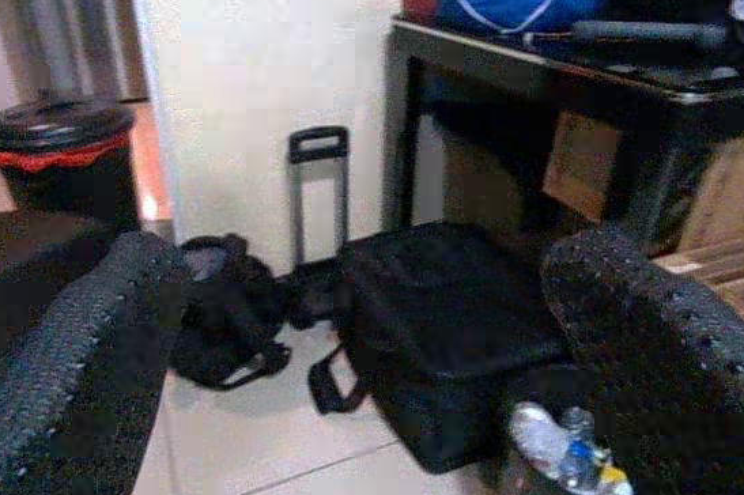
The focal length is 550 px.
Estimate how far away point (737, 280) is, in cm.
65.4
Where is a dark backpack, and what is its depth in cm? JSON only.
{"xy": [234, 316], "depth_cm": 97.9}
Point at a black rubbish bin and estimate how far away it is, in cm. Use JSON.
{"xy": [59, 150], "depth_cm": 124.2}
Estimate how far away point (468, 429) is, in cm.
86.4
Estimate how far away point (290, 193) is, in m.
1.284
